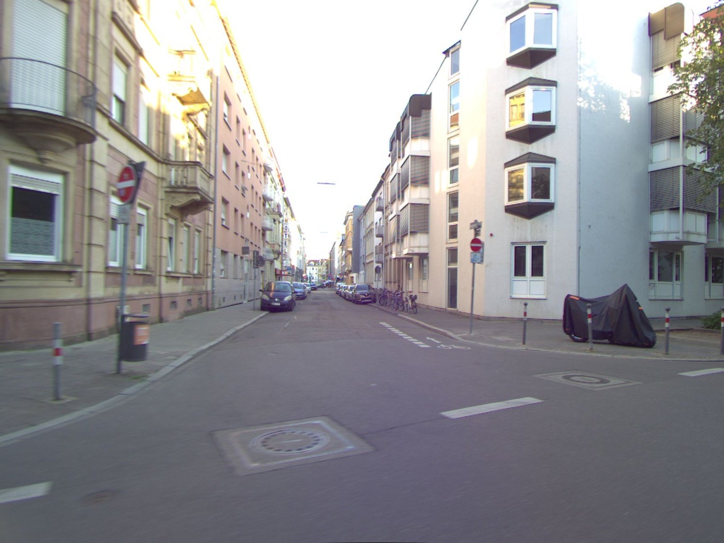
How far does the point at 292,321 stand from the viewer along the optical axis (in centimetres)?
1651

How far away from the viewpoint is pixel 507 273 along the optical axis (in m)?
17.6

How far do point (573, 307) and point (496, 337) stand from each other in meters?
2.15

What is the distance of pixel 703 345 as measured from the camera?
10.6 metres

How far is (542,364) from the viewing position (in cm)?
805

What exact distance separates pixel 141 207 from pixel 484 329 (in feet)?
36.9

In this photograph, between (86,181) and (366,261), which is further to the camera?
(366,261)

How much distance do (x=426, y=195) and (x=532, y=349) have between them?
59.8 feet

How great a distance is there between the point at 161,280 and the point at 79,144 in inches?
229

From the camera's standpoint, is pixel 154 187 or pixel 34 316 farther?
pixel 154 187

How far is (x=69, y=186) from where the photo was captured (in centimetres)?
983

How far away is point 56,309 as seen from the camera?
30.8 feet

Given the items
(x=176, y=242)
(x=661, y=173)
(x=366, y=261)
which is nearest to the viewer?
(x=176, y=242)

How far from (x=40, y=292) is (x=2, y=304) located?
65cm

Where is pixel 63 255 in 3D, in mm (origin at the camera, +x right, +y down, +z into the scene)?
(-6320, -318, 9697)

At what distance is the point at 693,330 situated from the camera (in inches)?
577

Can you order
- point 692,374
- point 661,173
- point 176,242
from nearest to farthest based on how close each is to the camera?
point 692,374
point 176,242
point 661,173

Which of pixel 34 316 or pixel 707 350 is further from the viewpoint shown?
pixel 707 350

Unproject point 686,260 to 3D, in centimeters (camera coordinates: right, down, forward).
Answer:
(1519, -50, 2030)

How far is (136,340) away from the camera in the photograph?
7.18 meters

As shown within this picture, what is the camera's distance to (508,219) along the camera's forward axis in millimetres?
17549

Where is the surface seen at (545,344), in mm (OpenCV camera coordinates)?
(4532, 1737, 10814)

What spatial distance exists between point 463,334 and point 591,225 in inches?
313
